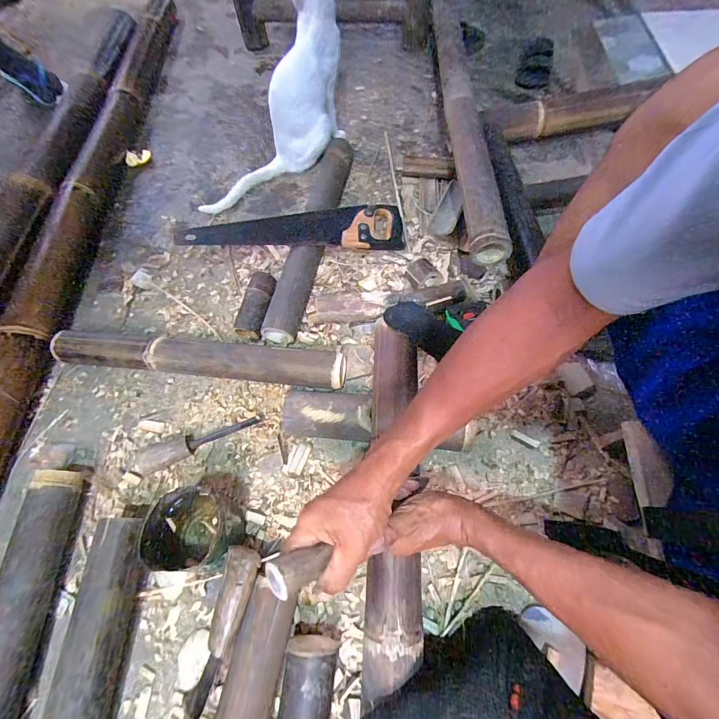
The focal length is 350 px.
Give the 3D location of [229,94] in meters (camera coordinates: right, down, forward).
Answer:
(-0.371, -0.754, 0.991)

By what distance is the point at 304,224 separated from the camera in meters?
0.71

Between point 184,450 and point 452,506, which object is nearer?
point 452,506

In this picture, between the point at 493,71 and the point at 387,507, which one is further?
the point at 493,71

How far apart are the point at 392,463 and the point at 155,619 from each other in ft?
1.46

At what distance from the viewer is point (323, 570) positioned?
1.037ft

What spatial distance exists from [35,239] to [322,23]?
72.1 centimetres

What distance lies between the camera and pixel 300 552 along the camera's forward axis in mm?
322

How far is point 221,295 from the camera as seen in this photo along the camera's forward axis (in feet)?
2.42

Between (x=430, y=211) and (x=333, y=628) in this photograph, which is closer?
(x=333, y=628)

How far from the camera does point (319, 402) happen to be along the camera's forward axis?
22.31 inches

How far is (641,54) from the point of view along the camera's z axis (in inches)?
40.57

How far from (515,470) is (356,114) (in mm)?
962

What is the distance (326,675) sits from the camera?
1.387 feet

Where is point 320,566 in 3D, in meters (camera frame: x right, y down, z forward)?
(-0.035, 0.184, 0.314)

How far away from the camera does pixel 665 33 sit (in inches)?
39.21

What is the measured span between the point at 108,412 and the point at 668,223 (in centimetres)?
78.0

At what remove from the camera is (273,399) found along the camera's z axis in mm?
629

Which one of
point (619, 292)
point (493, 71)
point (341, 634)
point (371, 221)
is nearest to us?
point (619, 292)

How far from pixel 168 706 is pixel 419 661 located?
1.100ft

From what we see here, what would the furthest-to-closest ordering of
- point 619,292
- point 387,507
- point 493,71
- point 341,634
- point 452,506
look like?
point 493,71
point 341,634
point 452,506
point 387,507
point 619,292

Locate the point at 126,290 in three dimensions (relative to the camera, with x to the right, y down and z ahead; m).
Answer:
(-0.497, -0.146, 0.743)

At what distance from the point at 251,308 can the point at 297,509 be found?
36.0 cm
